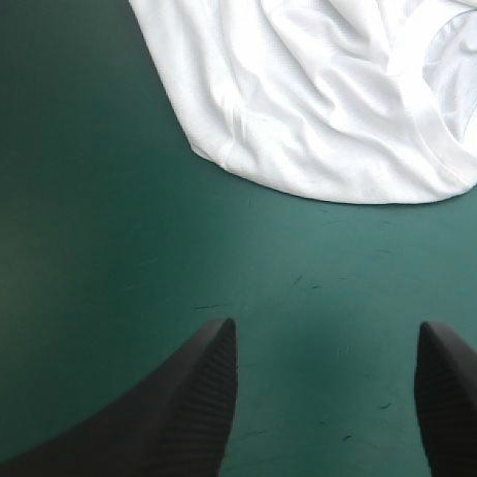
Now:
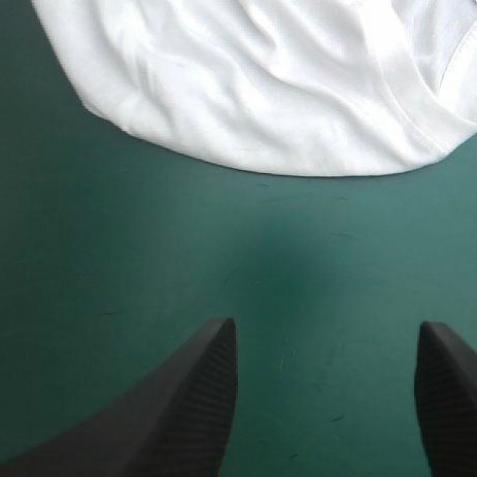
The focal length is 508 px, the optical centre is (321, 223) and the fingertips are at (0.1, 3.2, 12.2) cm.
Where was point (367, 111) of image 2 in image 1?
[405, 154]
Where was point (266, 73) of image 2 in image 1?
[327, 126]
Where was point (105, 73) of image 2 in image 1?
[210, 126]
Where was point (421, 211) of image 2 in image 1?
[451, 232]
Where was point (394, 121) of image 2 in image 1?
[427, 162]
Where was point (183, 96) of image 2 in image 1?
[266, 142]
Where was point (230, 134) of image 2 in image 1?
[299, 170]
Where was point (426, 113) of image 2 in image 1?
[451, 156]
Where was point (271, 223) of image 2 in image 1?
[329, 240]
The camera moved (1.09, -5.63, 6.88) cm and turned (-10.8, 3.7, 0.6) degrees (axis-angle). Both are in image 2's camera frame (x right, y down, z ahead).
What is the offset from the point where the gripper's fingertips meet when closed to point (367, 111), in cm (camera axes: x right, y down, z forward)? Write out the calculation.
In image 1: (405, 154)
Lens distortion: small
Without the rotation = (405, 154) rotated by (10.8, -3.7, -0.6) degrees = (373, 53)
Parallax in y = 53 - 111 = -58 px
Pixels from centre = 53 - 223 = -170 px
Depth = (focal length · move down - pixels from centre · move ahead) / parallax = (508 · (-5.63) - (-170) · 6.88) / (-58) = (-2860.04 - (-1169.6)) / (-58) = -1690.44 / (-58) = 29.1 cm
Right of the camera = (x - centre x) · depth / focal length = (367 - 321) · 29.1 / 508 = 2.6 cm
Down from the camera = (y - centre y) · depth / focal length = (111 - 223) · 29.1 / 508 = -6.4 cm
Offset = (right, down, depth) - fingertips = (2.6, -6.4, 29.1) - (0.1, 3.2, 12.2) = (2.5, -9.6, 16.9) cm
If I closed now, would that point be between the fingertips? no
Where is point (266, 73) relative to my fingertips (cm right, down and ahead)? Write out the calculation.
In image 1: (327, 126)
Lens distortion: small
Without the rotation = (327, 126) rotated by (10.8, -3.7, -0.6) degrees = (292, 22)
Parallax in y = 22 - 73 = -51 px
Pixels from centre = 22 - 223 = -201 px
Depth = (focal length · move down - pixels from centre · move ahead) / parallax = (508 · (-5.63) - (-201) · 6.88) / (-51) = (-2860.04 - (-1382.88)) / (-51) = -1477.16 / (-51) = 29.0 cm
Right of the camera = (x - centre x) · depth / focal length = (266 - 321) · 29.0 / 508 = -3.1 cm
Down from the camera = (y - centre y) · depth / focal length = (73 - 223) · 29.0 / 508 = -8.6 cm
Offset = (right, down, depth) - fingertips = (-3.1, -8.6, 29.0) - (0.1, 3.2, 12.2) = (-3.2, -11.8, 16.8) cm
If I closed now, would that point be between the fingertips? no
